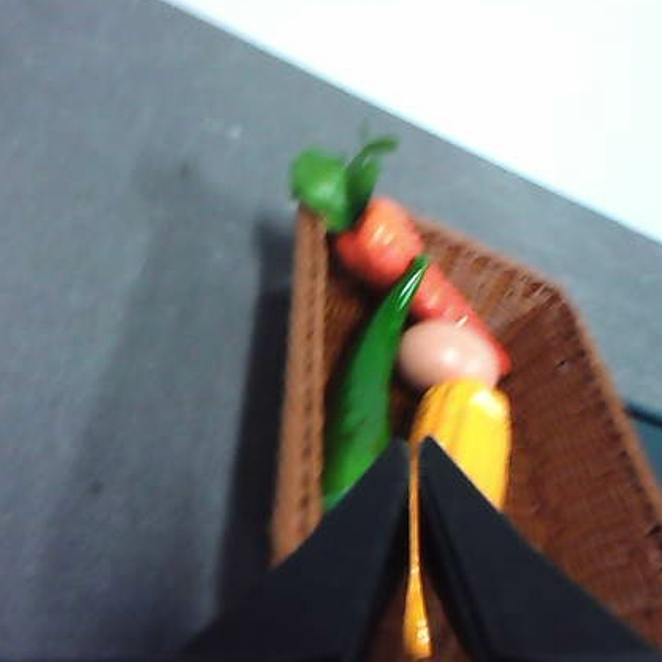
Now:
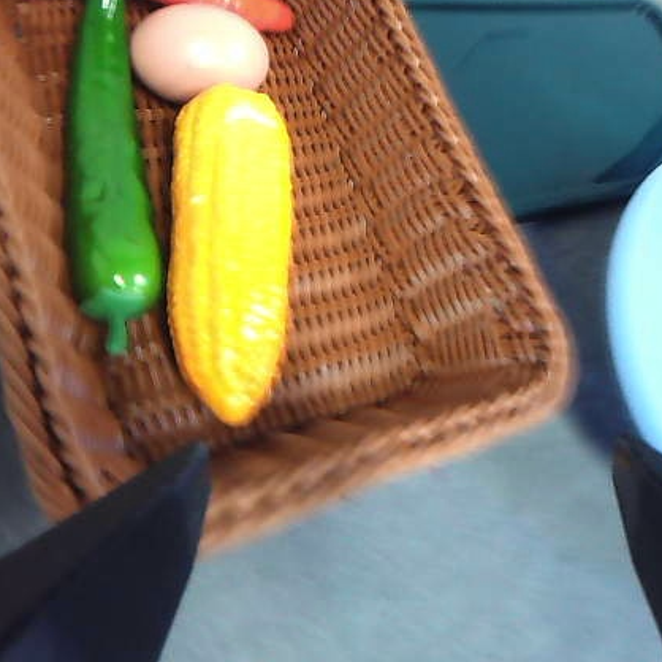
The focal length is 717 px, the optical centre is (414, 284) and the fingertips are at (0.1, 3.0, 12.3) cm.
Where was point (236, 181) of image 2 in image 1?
[471, 441]
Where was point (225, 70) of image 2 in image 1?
[467, 373]
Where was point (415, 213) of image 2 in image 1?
[598, 546]
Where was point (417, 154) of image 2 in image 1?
[607, 493]
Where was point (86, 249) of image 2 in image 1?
[341, 455]
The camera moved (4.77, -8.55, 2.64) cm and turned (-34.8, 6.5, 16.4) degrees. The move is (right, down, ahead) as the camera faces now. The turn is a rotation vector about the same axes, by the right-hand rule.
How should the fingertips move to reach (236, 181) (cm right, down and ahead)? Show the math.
Same point in image 1: (471, 441)
Lens distortion: small
Without the rotation = (471, 441) rotated by (34.8, -6.5, -16.4) degrees = (367, -18)
Parallax in y = -18 - 181 = -199 px
Pixels from centre = -18 - 284 = -302 px
Depth = (focal length × move down - pixels from centre × move ahead) / parallax = (717 × (-8.55) - (-302) × 2.64) / (-199) = (-6130.35 - (-797.28)) / (-199) = -5333.07 / (-199) = 26.8 cm
Right of the camera = (x - centre x) × depth / focal length = (236 - 414) × 26.8 / 717 = -6.7 cm
Down from the camera = (y - centre y) × depth / focal length = (181 - 284) × 26.8 / 717 = -3.8 cm
From the fingertips = (right, down, depth) - fingertips = (-6.7, -3.8, 26.8) - (0.1, 3.0, 12.3) = (-6.8, -6.8, 14.5) cm
If I closed now, would that point be between the fingertips? no
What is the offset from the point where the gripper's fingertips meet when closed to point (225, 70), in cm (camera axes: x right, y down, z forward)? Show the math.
Same point in image 1: (467, 373)
Lens distortion: small
Without the rotation = (467, 373) rotated by (34.8, -6.5, -16.4) degrees = (342, -95)
Parallax in y = -95 - 70 = -165 px
Pixels from centre = -95 - 284 = -379 px
Depth = (focal length × move down - pixels from centre × move ahead) / parallax = (717 × (-8.55) - (-379) × 2.64) / (-165) = (-6130.35 - (-1000.56)) / (-165) = -5129.79 / (-165) = 31.1 cm
Right of the camera = (x - centre x) × depth / focal length = (225 - 414) × 31.1 / 717 = -8.2 cm
Down from the camera = (y - centre y) × depth / focal length = (70 - 284) × 31.1 / 717 = -9.3 cm
From the fingertips = (right, down, depth) - fingertips = (-8.2, -9.3, 31.1) - (0.1, 3.0, 12.3) = (-8.3, -12.3, 18.8) cm
If I closed now, would that point be between the fingertips? no
